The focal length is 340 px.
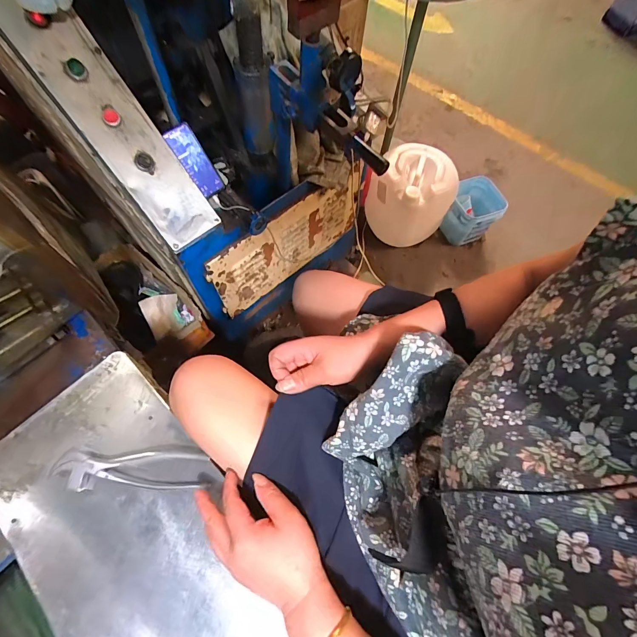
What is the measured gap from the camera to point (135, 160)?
26.70 inches

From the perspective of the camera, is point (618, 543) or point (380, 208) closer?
point (618, 543)

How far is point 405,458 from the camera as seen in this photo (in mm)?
338

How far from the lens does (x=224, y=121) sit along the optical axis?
957 millimetres

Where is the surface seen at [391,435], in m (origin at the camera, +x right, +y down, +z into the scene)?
(0.070, 0.112, 0.326)

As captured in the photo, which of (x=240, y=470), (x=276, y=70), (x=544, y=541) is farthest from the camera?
(x=276, y=70)

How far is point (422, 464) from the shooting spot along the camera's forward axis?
34.2cm

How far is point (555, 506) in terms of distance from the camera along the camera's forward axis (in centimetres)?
17.1

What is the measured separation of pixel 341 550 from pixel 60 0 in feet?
2.977

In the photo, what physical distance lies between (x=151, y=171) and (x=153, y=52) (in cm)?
21.0

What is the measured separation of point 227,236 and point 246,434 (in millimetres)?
529

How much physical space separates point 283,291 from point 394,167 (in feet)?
2.108

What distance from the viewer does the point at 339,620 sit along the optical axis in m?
0.290

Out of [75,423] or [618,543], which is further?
[75,423]

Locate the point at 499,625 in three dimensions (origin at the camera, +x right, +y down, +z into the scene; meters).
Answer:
(0.092, 0.156, 0.172)

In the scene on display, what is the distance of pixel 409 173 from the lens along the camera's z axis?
1.336 meters

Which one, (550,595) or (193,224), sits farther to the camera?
(193,224)

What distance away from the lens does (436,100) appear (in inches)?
84.66

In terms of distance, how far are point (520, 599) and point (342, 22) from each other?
1.340 metres

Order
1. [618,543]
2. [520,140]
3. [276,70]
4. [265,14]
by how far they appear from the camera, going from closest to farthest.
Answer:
[618,543], [276,70], [265,14], [520,140]

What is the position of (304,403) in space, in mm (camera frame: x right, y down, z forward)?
(-16, 101, 405)

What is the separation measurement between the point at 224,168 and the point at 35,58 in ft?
1.240

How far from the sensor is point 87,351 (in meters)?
0.584
